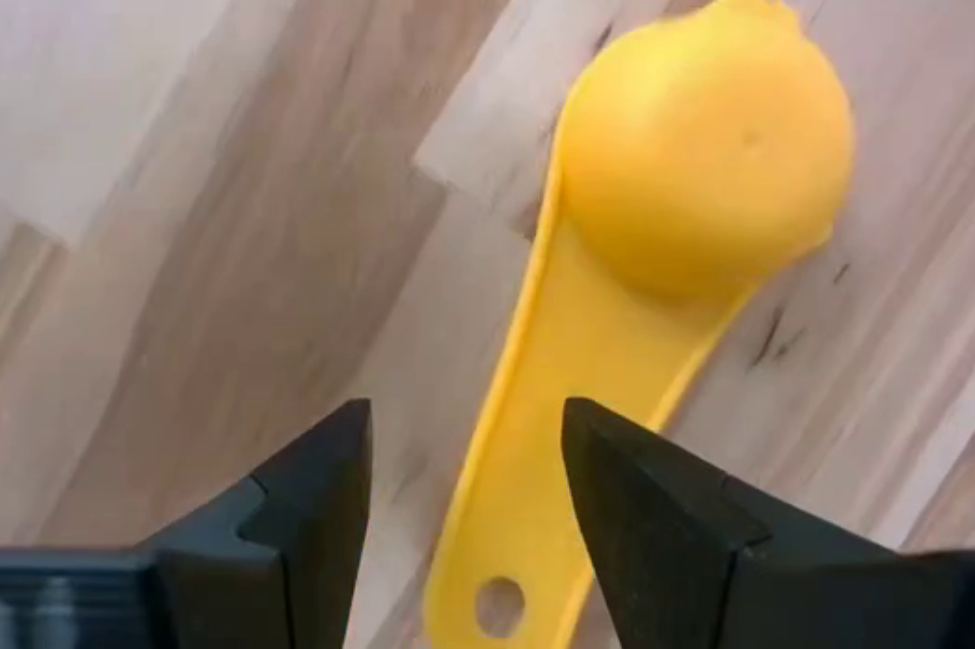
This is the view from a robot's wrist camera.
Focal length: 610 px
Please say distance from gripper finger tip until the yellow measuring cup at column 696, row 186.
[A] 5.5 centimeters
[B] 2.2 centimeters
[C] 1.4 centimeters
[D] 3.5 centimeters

[A]

